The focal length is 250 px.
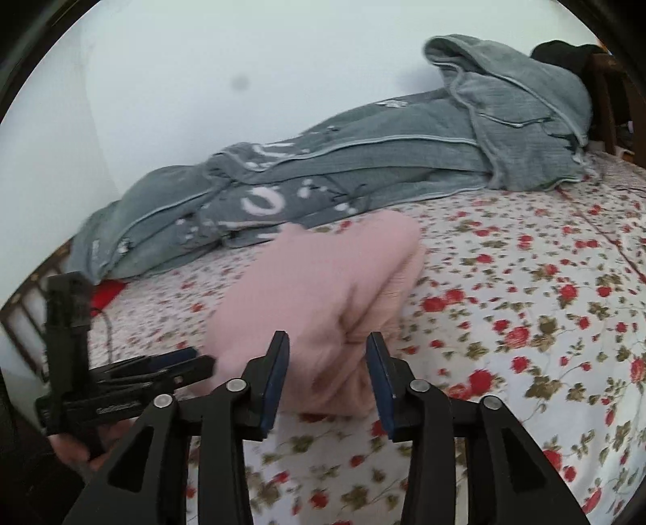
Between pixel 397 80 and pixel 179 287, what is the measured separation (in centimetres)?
83.7

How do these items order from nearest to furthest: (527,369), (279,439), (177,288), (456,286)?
(527,369) < (279,439) < (456,286) < (177,288)

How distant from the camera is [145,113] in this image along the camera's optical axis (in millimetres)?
699

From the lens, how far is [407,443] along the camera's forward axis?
11.1cm

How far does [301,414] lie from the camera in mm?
155

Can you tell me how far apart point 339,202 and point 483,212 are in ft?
0.872

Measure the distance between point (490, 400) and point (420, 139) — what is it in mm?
427

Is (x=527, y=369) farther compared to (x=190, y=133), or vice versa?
(x=190, y=133)

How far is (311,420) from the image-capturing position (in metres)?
0.149

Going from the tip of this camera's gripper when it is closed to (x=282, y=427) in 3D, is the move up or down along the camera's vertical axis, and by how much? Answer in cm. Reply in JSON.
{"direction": "down", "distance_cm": 7.0}

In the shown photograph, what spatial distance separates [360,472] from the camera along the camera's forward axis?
0.108 metres

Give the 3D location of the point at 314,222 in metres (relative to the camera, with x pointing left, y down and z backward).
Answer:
(0.026, -0.105, -0.484)

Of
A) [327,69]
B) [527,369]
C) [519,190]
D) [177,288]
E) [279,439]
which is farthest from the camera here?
[327,69]

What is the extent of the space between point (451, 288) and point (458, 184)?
28.7 cm

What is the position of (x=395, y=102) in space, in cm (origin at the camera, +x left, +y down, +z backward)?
(-19.1, -48.3, -55.7)

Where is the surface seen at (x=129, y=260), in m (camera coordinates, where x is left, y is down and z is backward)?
(0.643, -0.048, -0.622)

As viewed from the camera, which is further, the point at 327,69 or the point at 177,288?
the point at 327,69

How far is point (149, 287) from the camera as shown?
0.606 metres

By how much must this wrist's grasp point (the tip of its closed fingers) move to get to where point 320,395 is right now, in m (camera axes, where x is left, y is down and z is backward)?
(0.005, 0.036, -0.010)

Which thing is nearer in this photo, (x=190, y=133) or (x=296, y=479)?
(x=296, y=479)

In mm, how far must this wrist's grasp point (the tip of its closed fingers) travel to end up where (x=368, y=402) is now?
54

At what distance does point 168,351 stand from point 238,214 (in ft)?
1.064

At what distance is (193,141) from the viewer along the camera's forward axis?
763 mm

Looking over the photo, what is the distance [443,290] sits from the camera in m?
0.214

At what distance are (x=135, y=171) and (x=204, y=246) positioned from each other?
0.762 m

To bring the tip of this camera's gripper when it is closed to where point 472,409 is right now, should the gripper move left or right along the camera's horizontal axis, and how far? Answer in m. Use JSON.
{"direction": "right", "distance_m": 0.049}

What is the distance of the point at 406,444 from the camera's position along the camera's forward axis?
0.112 meters
